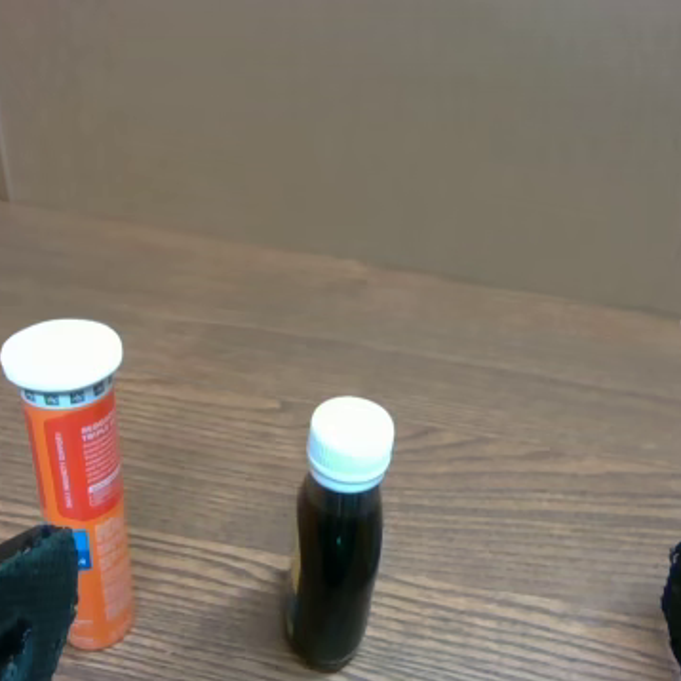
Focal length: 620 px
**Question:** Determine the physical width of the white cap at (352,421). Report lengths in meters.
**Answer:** ~0.028 m

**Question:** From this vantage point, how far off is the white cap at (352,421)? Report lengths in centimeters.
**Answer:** ~21.4 cm

